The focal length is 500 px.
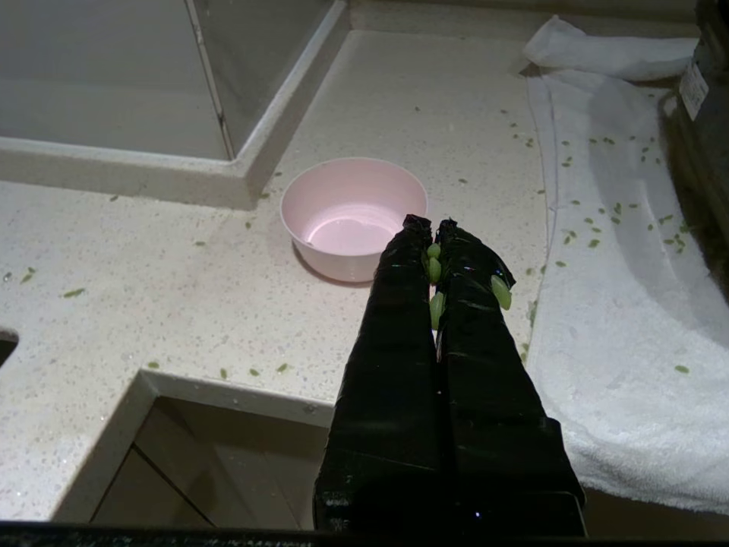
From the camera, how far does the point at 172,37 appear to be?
0.365 metres

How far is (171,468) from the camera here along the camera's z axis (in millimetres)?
446

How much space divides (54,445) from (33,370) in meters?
0.065

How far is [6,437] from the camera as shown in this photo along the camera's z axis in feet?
1.073

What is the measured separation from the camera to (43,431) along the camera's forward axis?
0.329 metres

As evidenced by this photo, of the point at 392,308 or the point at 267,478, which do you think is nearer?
the point at 392,308

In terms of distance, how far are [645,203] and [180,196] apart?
42.9cm

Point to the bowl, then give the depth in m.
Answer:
[351, 217], 0.453 m

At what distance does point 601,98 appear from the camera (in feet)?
1.846

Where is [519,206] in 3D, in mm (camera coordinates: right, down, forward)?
(145, -64, 459)

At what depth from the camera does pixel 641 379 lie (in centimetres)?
33.1

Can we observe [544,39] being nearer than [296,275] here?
No

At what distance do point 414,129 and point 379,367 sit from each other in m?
0.494

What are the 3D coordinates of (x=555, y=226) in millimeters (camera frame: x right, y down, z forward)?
(171, -43, 437)

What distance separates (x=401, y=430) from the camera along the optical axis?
0.253 ft

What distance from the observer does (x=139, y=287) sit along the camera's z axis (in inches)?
15.86

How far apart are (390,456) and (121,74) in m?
0.420

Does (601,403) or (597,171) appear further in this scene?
(597,171)

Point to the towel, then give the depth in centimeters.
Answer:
(652,320), 36.4 centimeters
